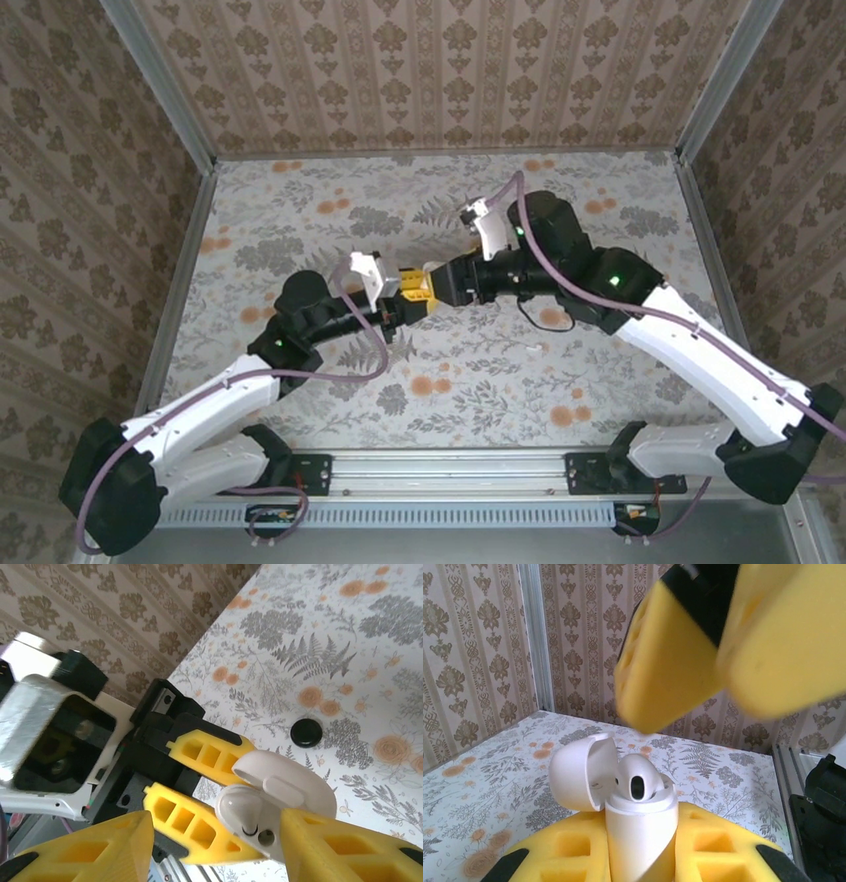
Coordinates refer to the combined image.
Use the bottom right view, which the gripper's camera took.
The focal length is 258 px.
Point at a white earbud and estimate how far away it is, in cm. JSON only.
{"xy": [638, 784], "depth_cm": 6.8}
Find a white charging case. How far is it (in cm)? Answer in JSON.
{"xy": [640, 829], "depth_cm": 6.4}
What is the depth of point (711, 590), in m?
0.110
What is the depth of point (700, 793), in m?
0.515
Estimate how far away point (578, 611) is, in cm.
73.4
